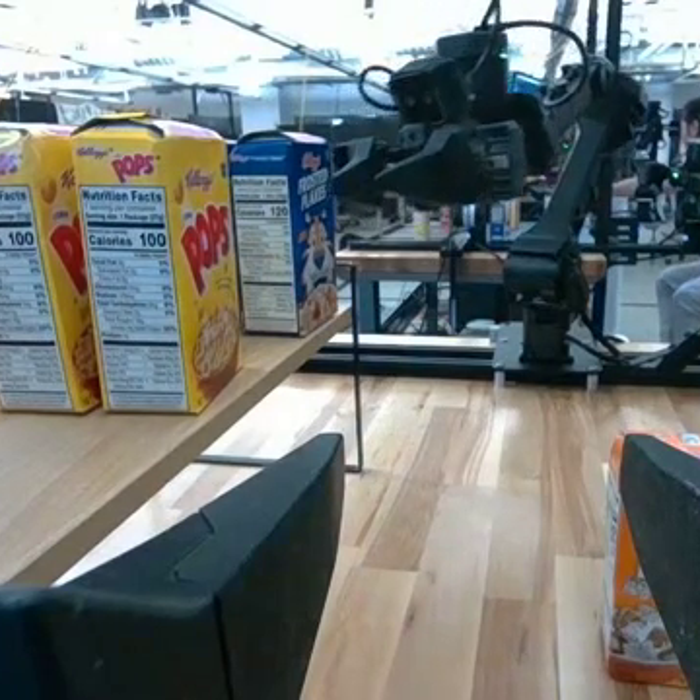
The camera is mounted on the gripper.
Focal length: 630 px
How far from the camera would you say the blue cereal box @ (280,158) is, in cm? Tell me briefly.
The depth is 37.2 centimetres.
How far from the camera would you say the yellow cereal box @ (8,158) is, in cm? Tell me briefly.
The depth is 25.1 centimetres.
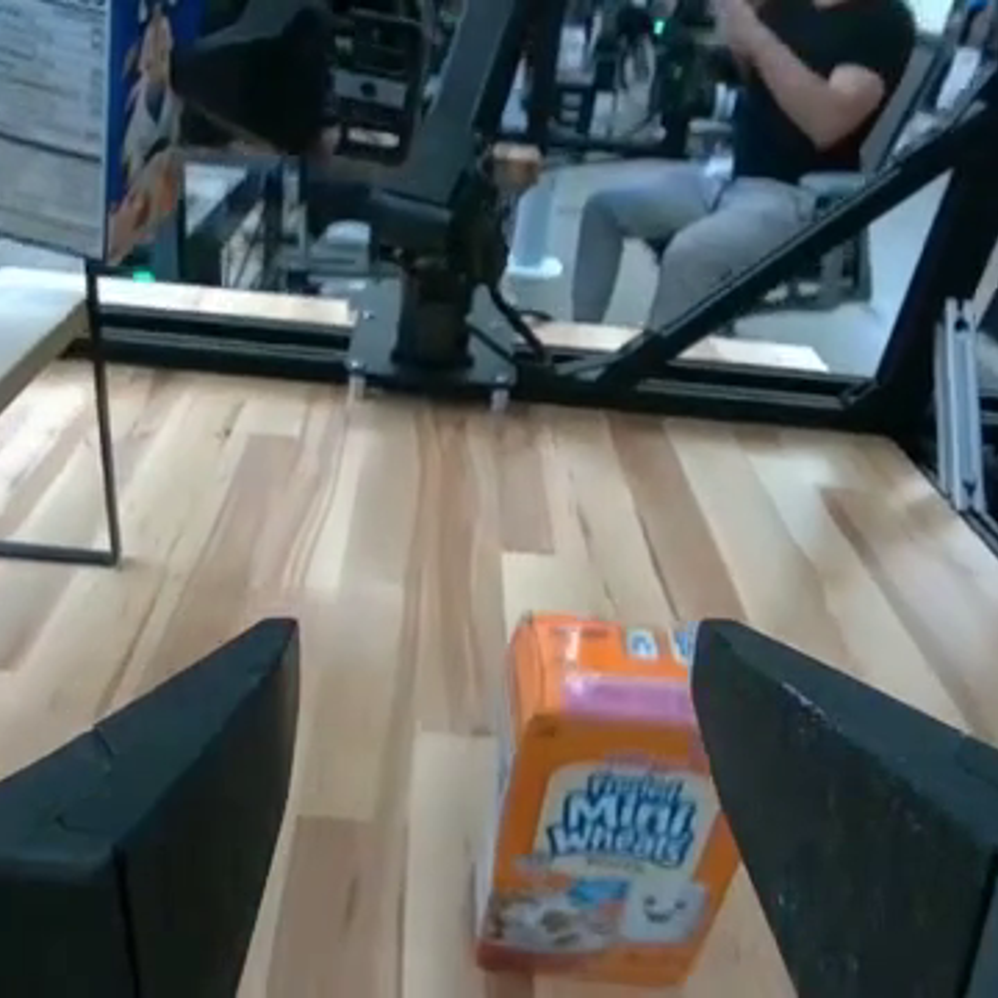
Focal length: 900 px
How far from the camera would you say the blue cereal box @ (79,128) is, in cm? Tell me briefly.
The depth is 26.2 centimetres.
